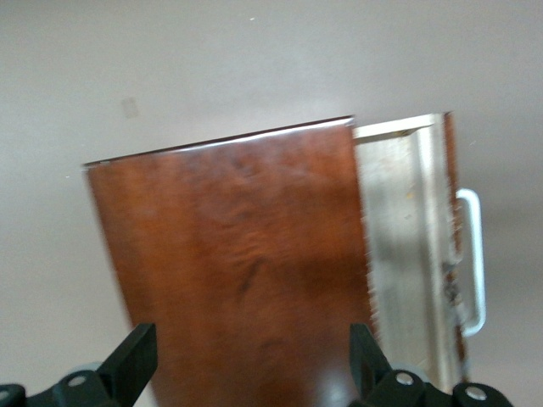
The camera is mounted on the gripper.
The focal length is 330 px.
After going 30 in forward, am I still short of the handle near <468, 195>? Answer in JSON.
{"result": false}

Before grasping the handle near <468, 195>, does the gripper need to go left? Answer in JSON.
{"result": false}

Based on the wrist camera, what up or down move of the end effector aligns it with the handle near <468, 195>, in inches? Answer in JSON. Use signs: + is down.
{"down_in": -2.0}

